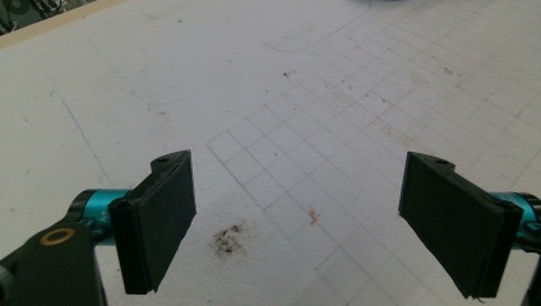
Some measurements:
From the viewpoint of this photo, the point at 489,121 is 8.4 in away.
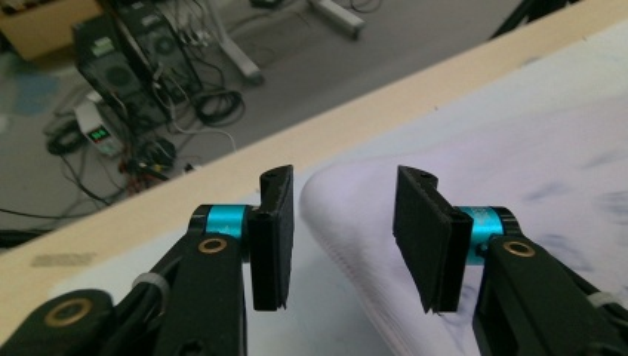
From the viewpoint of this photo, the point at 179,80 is 56.2 in away.
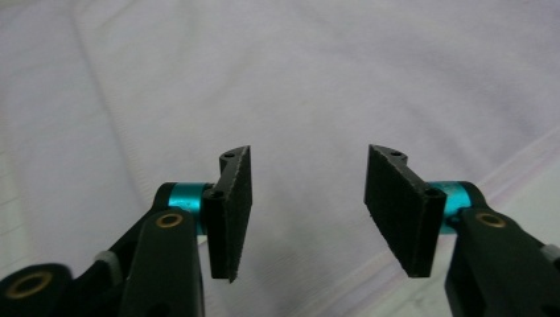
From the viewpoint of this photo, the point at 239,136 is 7.1 in away.
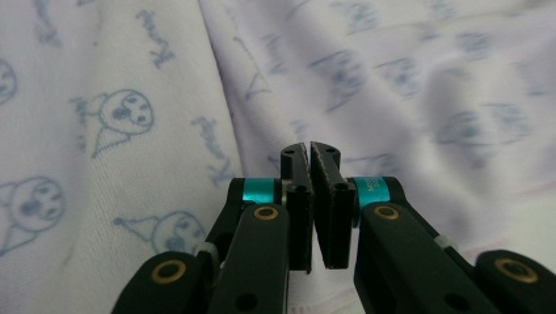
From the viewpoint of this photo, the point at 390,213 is 2.9 in away.
